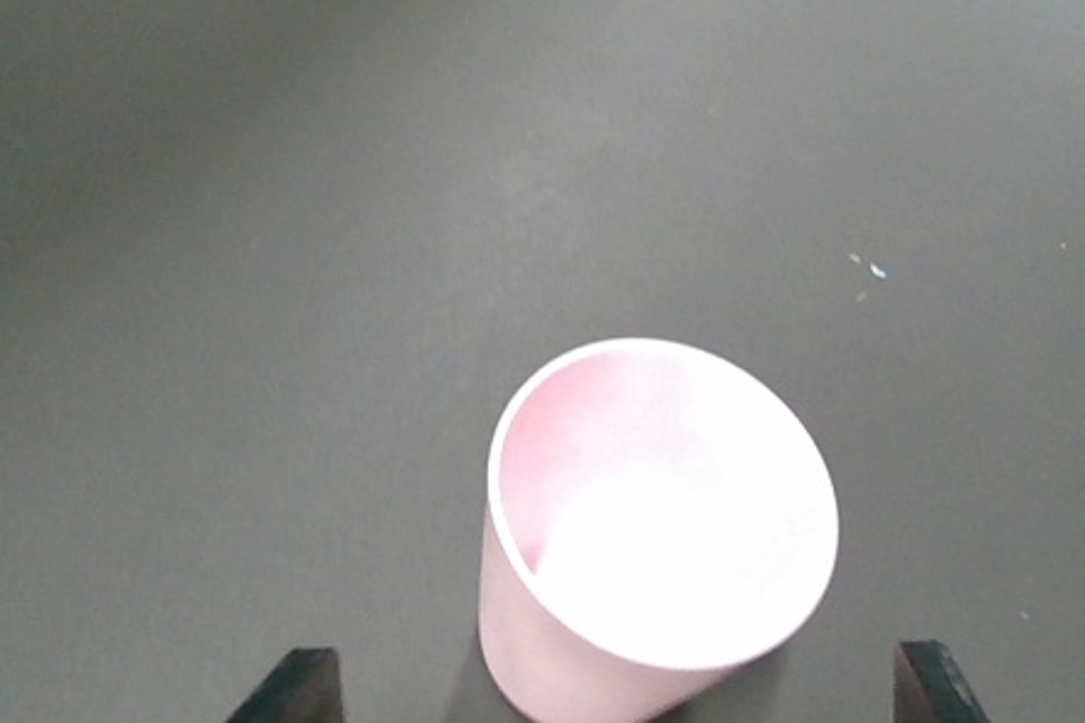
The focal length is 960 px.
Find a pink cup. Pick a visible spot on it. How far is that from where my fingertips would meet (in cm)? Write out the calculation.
Where the fingertips would meet: pixel (623, 710), depth ≈ 16.4 cm
Pink cup: pixel (607, 571), depth ≈ 26.6 cm
Ahead = object depth - fingertip depth = 26.6 - 16.4 = 10.2 cm
Right of the fingertips ≈ -1.1 cm
Down from the fingertips ≈ 0.0 cm
Distance = √(ahead² + right² + down²) = √(10.2² + (-1.1)² + 0.0²) = 10.3 cm
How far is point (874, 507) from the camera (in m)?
0.313
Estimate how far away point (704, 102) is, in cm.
41.7
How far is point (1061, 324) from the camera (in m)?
0.402
